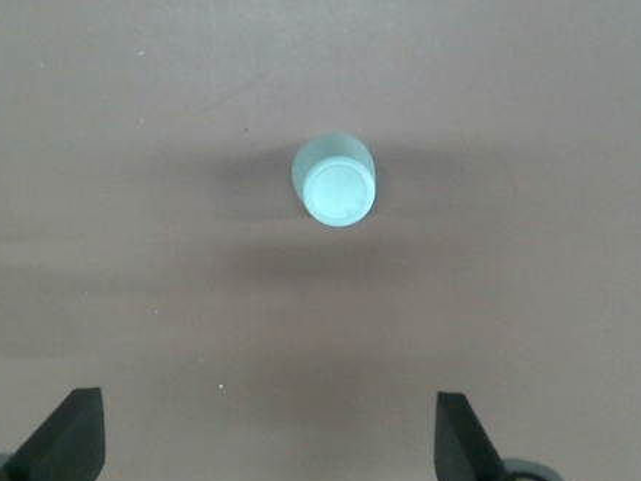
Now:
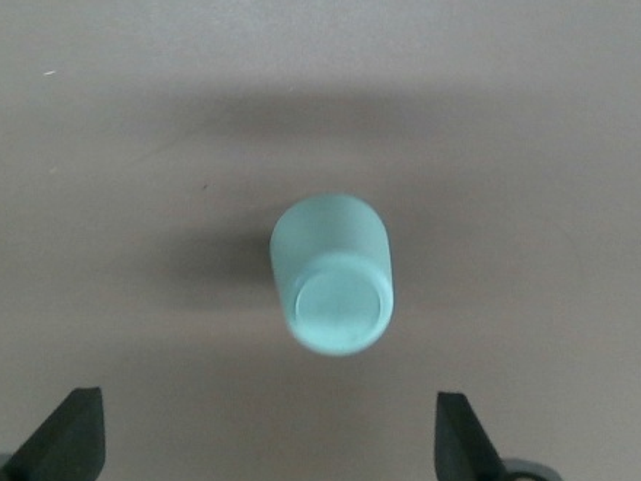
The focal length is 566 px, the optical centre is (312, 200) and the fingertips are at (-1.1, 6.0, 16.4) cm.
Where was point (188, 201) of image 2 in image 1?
[235, 140]
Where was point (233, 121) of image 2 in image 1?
[266, 84]
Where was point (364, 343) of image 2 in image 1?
[355, 217]
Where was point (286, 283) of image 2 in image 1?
[302, 180]
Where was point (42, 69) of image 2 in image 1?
[134, 50]
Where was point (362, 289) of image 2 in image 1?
[353, 178]
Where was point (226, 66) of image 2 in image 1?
[260, 46]
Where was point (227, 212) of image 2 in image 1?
[263, 146]
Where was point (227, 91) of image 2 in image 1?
[262, 63]
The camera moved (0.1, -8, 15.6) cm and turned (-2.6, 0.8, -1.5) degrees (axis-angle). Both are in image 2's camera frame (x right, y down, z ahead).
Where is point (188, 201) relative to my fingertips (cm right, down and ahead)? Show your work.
Match in image 1: (235, 140)
Lens distortion: small
Without the rotation = (235, 140) rotated by (2.6, -0.8, 1.5) degrees = (228, 112)
Shift in y = 112 - 201 = -89 px
Pixels from centre = 112 - 200 = -88 px
Depth = (focal length * move down - pixels from centre * move ahead) / shift = (566 * (-8) - (-88) * 15.6) / (-89) = (-4528 - (-1372.8)) / (-89) = -3155.2 / (-89) = 35.5 cm
Right of the camera = (x - centre x) * depth / focal length = (188 - 312) * 35.5 / 566 = -7.8 cm
Down from the camera = (y - centre y) * depth / focal length = (201 - 200) * 35.5 / 566 = 0.1 cm
From the fingertips = (right, down, depth) - fingertips = (-7.8, 0.1, 35.5) - (-1.1, 6.0, 16.4) = (-6.7, -5.9, 19.1) cm
Between the fingers? no
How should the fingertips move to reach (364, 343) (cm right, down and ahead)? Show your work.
Match in image 1: (355, 217)
Lens distortion: small
Without the rotation = (355, 217) rotated by (2.6, -0.8, 1.5) degrees = (347, 192)
Shift in y = 192 - 343 = -151 px
Pixels from centre = 192 - 200 = -8 px
Depth = (focal length * move down - pixels from centre * move ahead) / shift = (566 * (-8) - (-8) * 15.6) / (-151) = (-4528 - (-124.8)) / (-151) = -4403.2 / (-151) = 29.2 cm
Right of the camera = (x - centre x) * depth / focal length = (364 - 312) * 29.2 / 566 = 2.7 cm
Down from the camera = (y - centre y) * depth / focal length = (343 - 200) * 29.2 / 566 = 7.4 cm
From the fingertips = (right, down, depth) - fingertips = (2.7, 7.4, 29.2) - (-1.1, 6.0, 16.4) = (3.8, 1.4, 12.8) cm
Between the fingers? no
